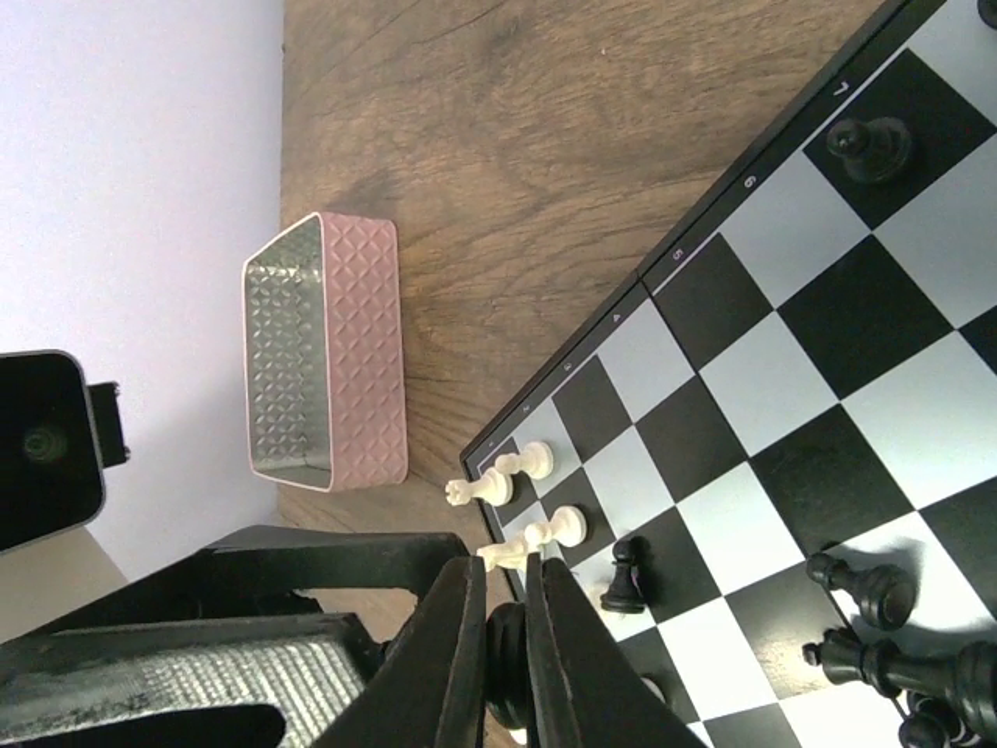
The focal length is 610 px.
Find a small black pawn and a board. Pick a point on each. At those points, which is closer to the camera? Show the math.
Small black pawn: at (620, 599), depth ~ 20.9 cm
Board: at (776, 398), depth ~ 17.6 cm
Compare the depths: 17.6 < 20.9
Answer: board
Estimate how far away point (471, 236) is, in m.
0.33
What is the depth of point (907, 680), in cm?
14.2
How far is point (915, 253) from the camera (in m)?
0.15
